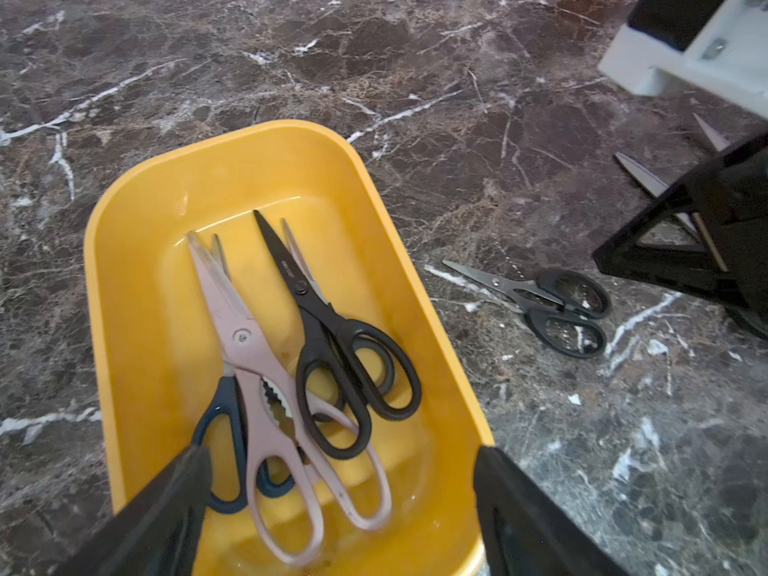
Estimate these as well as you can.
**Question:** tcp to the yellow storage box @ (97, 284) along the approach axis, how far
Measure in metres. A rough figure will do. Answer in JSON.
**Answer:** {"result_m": 0.09}

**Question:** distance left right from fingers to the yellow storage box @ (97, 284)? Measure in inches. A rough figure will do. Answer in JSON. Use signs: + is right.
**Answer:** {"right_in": -5}

